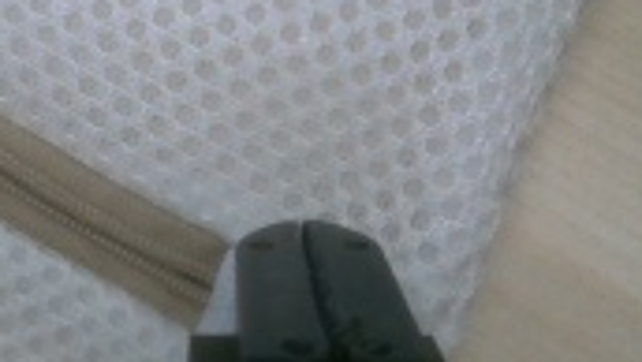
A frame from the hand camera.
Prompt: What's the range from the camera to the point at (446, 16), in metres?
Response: 0.10

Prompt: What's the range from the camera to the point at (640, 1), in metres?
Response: 0.12

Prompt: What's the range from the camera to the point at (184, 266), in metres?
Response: 0.10

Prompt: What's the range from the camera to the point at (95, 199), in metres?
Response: 0.10

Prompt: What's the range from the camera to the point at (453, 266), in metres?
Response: 0.10

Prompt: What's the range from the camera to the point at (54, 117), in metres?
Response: 0.10

